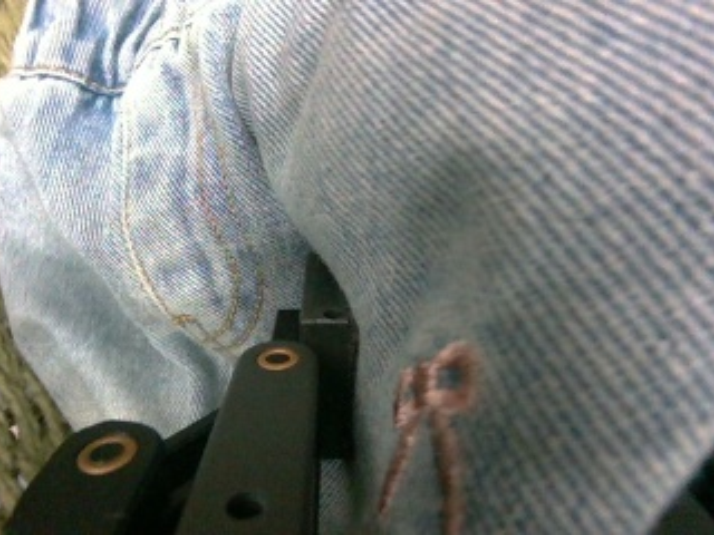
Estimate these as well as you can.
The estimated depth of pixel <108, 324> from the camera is 13 cm.
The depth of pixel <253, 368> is 8 cm.
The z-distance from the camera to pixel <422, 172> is 7 cm.
